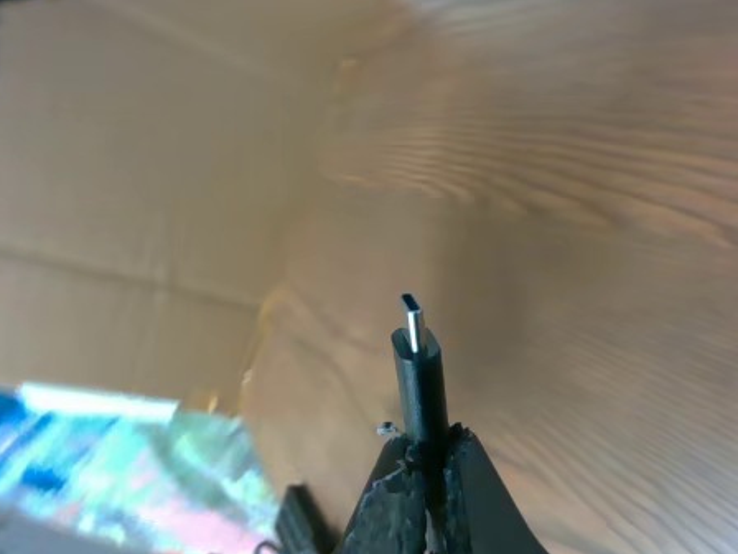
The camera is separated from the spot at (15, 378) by 34.7 inches.
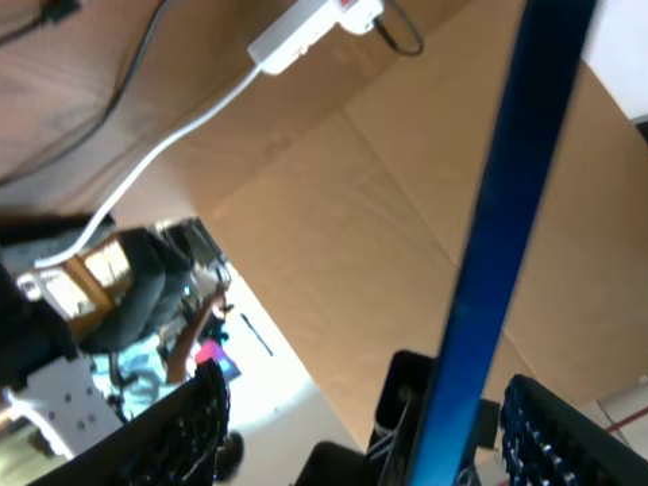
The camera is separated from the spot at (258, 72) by 22.1 inches.
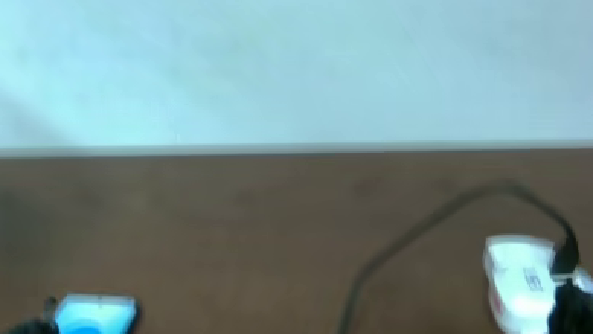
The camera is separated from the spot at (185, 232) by 20.5 inches.
